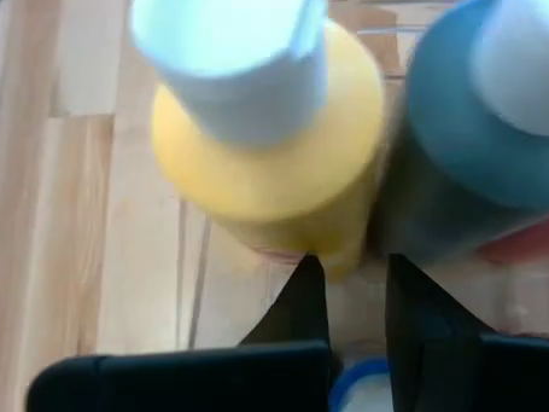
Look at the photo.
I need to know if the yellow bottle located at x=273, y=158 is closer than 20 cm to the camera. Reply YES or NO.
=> YES.
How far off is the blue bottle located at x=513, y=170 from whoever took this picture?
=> 7.2 cm.
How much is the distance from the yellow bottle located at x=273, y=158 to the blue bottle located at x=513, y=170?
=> 4.7 cm.
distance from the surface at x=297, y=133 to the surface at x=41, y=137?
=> 23.8 cm.
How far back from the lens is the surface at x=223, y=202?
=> 8.3 cm.
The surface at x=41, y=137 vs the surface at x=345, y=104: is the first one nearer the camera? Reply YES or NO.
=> NO.
